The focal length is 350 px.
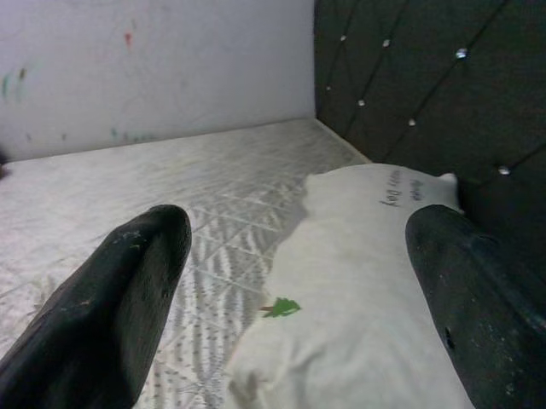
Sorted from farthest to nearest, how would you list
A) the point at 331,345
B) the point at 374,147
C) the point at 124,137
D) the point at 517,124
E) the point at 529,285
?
1. the point at 124,137
2. the point at 374,147
3. the point at 517,124
4. the point at 331,345
5. the point at 529,285

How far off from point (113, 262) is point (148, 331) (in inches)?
0.75

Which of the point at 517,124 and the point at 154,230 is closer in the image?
the point at 154,230

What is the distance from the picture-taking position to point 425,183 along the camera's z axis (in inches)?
25.56

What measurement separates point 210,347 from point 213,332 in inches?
1.09

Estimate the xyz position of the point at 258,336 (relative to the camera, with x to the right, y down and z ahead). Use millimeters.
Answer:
(-22, 159, 417)

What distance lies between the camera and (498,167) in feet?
2.072

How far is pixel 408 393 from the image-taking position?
1.125 feet

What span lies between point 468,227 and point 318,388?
346 mm

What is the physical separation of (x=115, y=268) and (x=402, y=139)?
927 millimetres

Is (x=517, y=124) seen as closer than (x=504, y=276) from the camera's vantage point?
No

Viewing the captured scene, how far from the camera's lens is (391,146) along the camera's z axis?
95.7 cm

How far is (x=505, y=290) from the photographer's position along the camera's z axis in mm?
62

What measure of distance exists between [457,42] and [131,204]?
85.8 centimetres

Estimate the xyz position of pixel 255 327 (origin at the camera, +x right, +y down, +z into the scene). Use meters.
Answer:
(-0.026, 0.152, 0.427)

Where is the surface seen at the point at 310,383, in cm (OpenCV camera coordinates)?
(3.7, 19.4, 37.2)

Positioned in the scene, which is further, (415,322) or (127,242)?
(415,322)

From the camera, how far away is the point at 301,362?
0.380 meters

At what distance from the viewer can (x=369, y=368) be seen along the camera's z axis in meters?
0.361

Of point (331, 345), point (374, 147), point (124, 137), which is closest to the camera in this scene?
point (331, 345)

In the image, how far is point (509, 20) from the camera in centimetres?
56.1

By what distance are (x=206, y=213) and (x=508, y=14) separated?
72.4 cm

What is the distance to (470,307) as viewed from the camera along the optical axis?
0.072 meters
